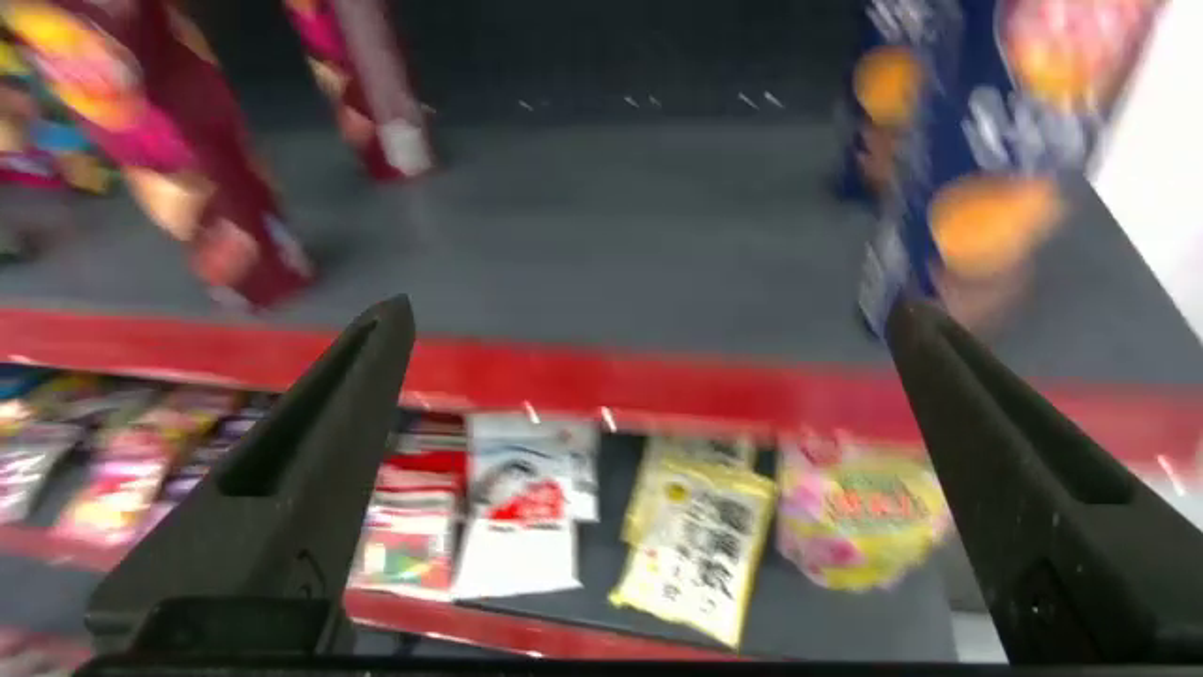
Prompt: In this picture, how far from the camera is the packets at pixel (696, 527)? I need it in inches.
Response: 27.2 in

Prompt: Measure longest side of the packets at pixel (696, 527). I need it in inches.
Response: 7.3 in

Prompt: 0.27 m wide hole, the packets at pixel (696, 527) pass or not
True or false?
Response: true

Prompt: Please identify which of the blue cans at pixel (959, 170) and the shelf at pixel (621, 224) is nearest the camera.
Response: the blue cans

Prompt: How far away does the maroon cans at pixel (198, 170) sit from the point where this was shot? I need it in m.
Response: 0.324 m

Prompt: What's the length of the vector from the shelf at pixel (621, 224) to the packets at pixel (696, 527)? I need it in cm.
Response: 39.5 cm

